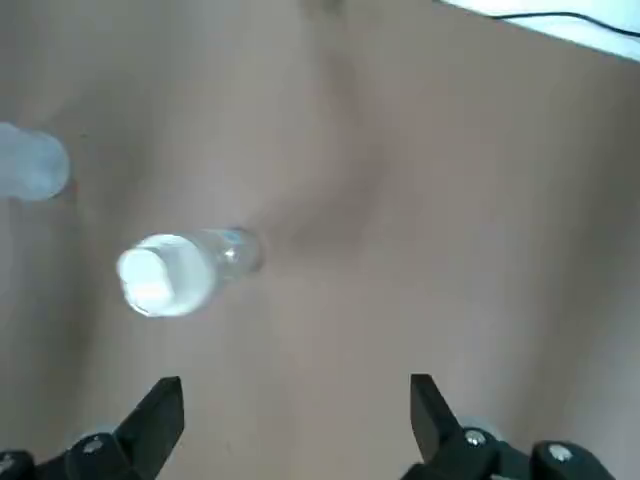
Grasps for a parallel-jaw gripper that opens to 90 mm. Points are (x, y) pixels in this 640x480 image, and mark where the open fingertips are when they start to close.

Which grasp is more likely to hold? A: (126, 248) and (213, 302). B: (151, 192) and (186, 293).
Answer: A

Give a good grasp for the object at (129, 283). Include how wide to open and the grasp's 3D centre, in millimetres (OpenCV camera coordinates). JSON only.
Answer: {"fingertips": [[158, 222], [195, 322]], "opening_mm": 90, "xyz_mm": [-121, 26, 325]}

